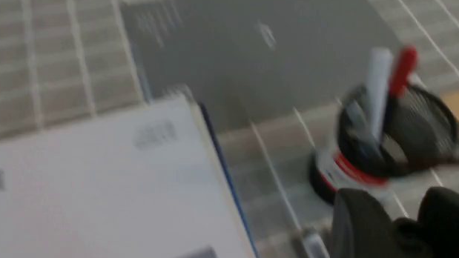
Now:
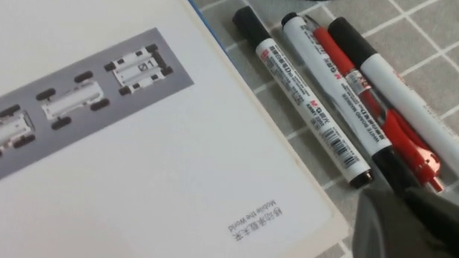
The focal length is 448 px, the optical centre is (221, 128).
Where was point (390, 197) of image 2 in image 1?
on the gripper
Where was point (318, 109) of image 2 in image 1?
out of view
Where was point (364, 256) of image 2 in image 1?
on the gripper
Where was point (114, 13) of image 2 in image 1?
[181, 227]
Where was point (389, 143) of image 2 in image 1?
out of view
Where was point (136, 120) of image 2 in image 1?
out of view
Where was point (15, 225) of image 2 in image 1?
out of view
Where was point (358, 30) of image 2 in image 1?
hidden
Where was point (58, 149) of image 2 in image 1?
out of view
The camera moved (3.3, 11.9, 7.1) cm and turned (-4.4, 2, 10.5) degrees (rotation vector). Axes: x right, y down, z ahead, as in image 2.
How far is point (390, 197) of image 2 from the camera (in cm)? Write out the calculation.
Same point in image 1: it moves with the camera, so can't triangulate
Depth ≈ 10.4 cm
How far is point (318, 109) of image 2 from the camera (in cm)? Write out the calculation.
Same point in image 1: out of view, so can't triangulate
Depth ≈ 28.2 cm
